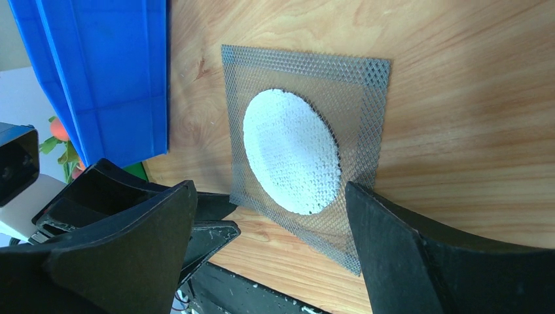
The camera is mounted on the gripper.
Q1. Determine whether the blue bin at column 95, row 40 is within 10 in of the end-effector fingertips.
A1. yes

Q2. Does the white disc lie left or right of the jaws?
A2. right

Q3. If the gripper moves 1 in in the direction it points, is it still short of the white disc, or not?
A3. yes

